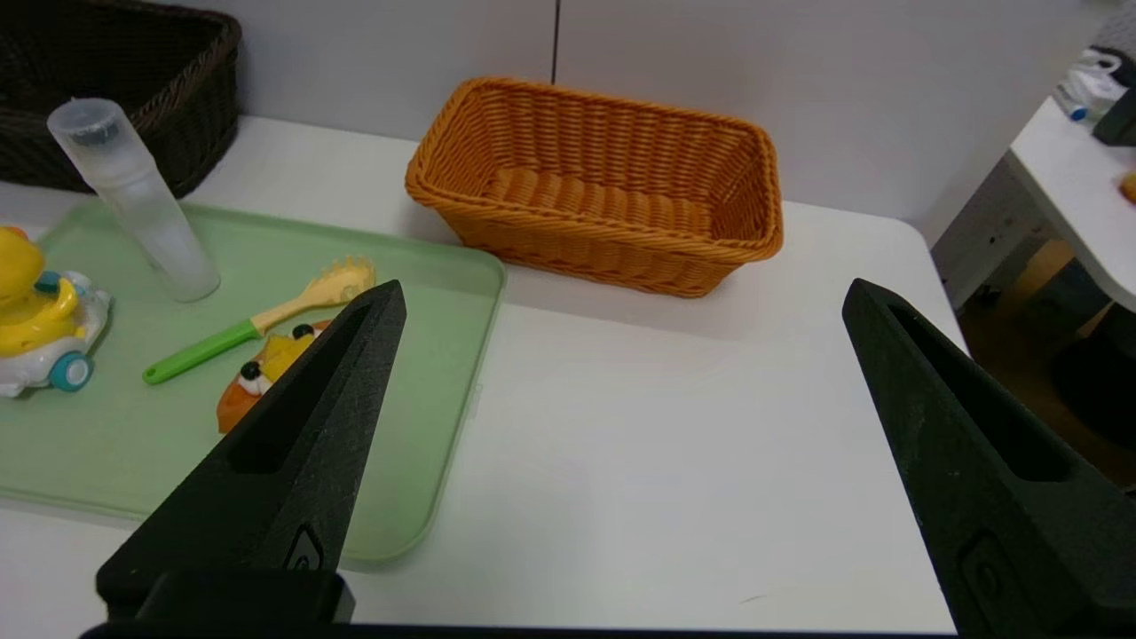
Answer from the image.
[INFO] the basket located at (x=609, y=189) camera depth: 0.571 metres
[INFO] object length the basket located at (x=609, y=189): 0.287 metres
